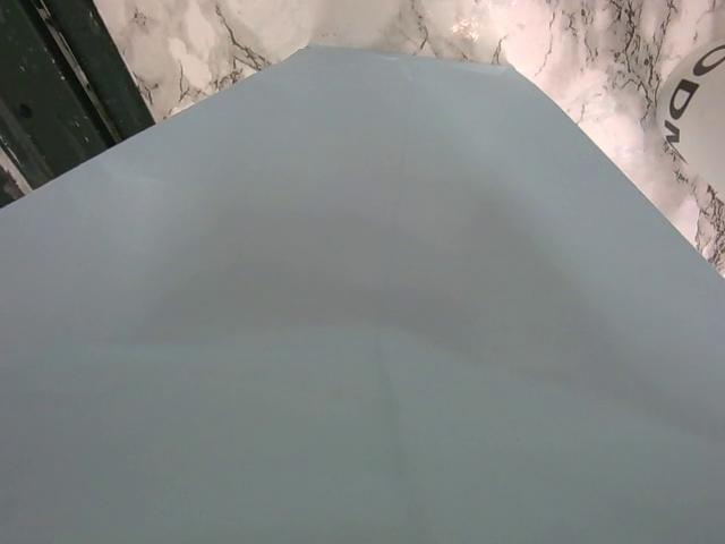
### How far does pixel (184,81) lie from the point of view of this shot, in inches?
The range from the camera to pixel (184,81) is 9.6in.

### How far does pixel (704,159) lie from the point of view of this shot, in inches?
The range from the camera to pixel (704,159) is 7.9in.

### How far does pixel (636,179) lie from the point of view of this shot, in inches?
The range from the camera to pixel (636,179) is 10.6in.

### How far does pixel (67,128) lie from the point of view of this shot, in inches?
The range from the camera to pixel (67,128) is 10.3in.

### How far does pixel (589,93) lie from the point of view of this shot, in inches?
The range from the camera to pixel (589,93) is 9.5in.

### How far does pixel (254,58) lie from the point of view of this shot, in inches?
The range from the camera to pixel (254,58) is 9.3in.

